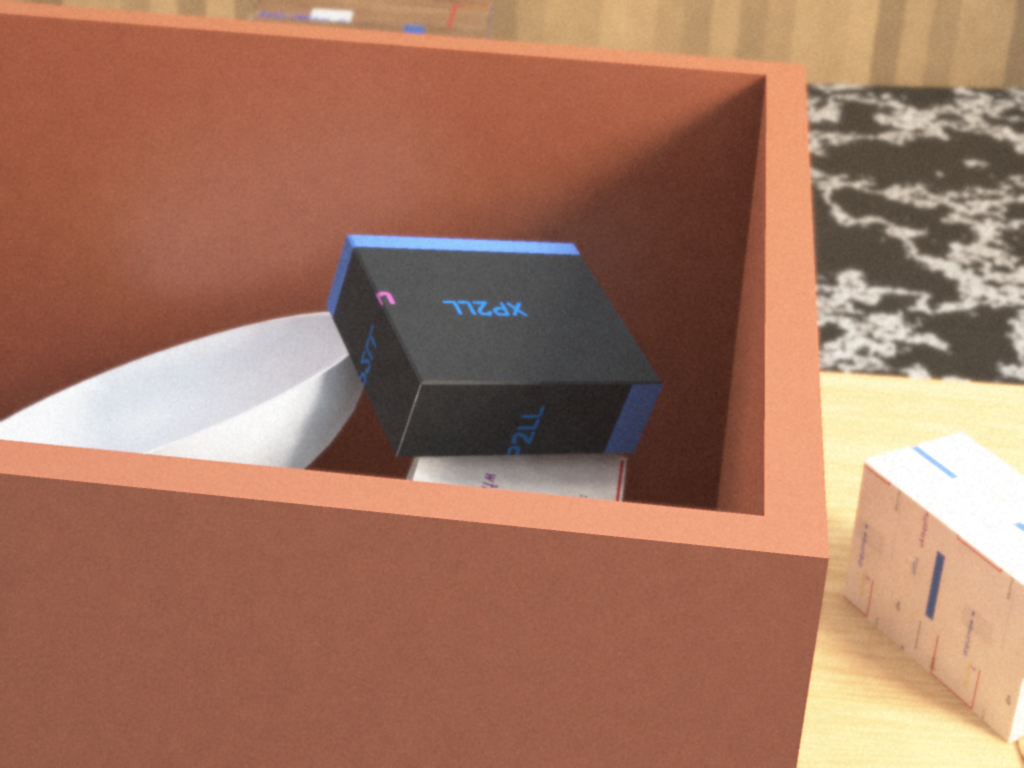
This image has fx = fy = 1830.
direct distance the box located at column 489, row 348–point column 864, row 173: 2.393 m
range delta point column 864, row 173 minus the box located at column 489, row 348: 2.305 m
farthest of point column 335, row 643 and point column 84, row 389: Point column 84, row 389
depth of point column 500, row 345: 0.553 m
